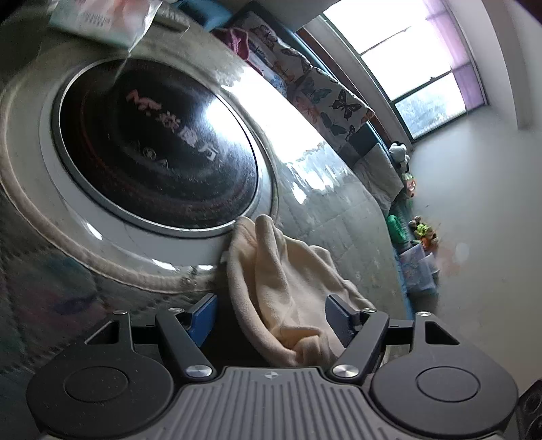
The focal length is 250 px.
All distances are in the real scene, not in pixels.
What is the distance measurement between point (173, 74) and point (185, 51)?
0.08 meters

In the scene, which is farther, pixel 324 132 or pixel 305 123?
pixel 324 132

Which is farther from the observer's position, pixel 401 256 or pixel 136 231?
pixel 401 256

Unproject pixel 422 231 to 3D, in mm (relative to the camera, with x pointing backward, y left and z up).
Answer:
(-2145, -1465, 72)

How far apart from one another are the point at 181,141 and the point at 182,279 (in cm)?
13.1

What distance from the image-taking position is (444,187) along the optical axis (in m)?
2.24

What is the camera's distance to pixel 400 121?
2552mm

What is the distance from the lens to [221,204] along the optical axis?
0.22m

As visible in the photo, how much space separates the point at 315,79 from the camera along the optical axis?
150.6cm

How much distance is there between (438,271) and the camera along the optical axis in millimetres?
1793

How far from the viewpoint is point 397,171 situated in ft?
7.26

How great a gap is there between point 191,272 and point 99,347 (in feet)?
0.35

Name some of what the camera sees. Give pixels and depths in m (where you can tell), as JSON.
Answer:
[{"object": "black round hob", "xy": [156, 142], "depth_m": 0.188}, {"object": "cream fleece garment", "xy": [288, 288]}]

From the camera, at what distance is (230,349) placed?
16.7 cm

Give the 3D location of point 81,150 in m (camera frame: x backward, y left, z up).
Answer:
(-0.130, 0.133, 0.062)

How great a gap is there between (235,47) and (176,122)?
123.4cm

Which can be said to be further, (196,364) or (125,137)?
(125,137)

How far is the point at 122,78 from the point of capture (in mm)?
176
